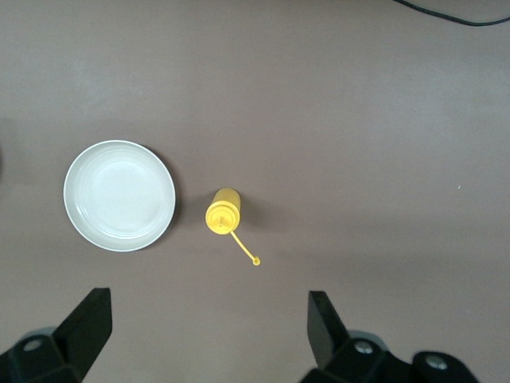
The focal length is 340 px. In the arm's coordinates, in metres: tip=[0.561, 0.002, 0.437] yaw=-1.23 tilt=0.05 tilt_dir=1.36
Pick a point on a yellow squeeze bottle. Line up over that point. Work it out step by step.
Yellow squeeze bottle: at (224, 211)
Where the gripper would land: (236, 187)
Offset right in the image ≈ -0.013 m
Offset up in the image ≈ -0.013 m
Image right, in the arm's axes = (cos(yaw), sin(yaw)) = (cos(-1.23), sin(-1.23)) = (0.334, -0.942)
Image up, in the arm's axes = (-sin(yaw), cos(yaw)) = (0.942, 0.334)
Move = offset right × image right + offset up × image up = -0.013 × (0.334, -0.942) + (-0.013) × (0.942, 0.334) = (-0.017, 0.008) m
Target = tip + move = (0.561, 0.002) + (-0.017, 0.008) = (0.544, 0.010) m
Distance to move = √((-0.017)² + 0.008²) = 0.019 m
Lined up before moving (within 0.02 m)? 0.019 < 0.02, so yes
